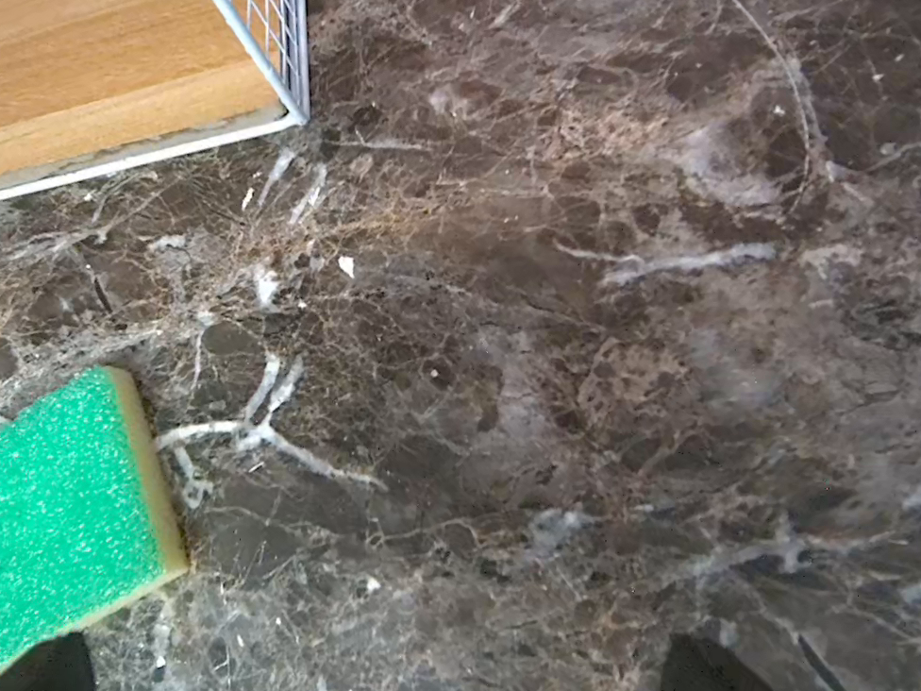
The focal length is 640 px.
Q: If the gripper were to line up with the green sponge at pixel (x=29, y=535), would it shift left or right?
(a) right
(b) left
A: (b)
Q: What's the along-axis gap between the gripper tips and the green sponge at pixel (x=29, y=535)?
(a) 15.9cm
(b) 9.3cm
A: (b)
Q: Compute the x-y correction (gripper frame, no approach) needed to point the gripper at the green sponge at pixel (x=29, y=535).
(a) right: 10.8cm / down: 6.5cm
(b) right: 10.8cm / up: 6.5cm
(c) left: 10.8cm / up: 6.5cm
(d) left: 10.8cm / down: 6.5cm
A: (d)
